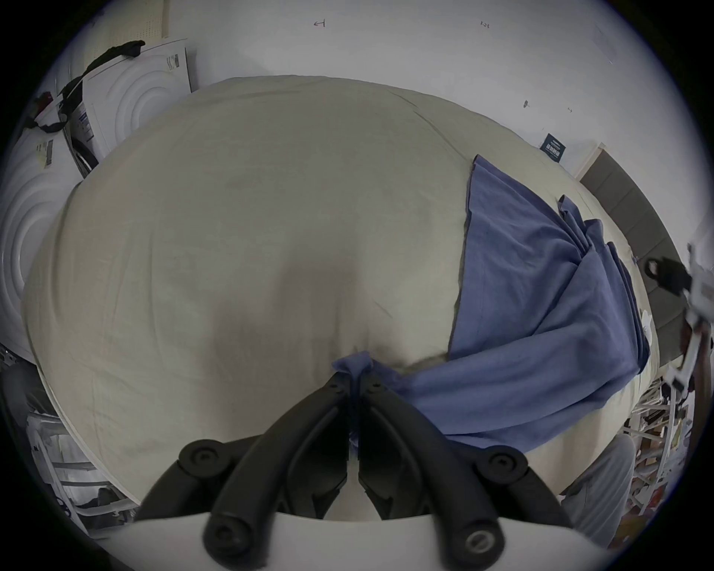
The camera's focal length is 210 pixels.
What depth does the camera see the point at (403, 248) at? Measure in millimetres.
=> About 151 mm from the camera.
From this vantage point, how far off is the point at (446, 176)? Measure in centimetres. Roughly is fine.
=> I'd say 21 cm.
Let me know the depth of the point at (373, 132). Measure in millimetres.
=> About 241 mm.
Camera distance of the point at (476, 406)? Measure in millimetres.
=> Roughly 120 mm from the viewpoint.
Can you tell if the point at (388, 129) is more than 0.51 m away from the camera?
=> no
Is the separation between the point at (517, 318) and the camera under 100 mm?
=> no
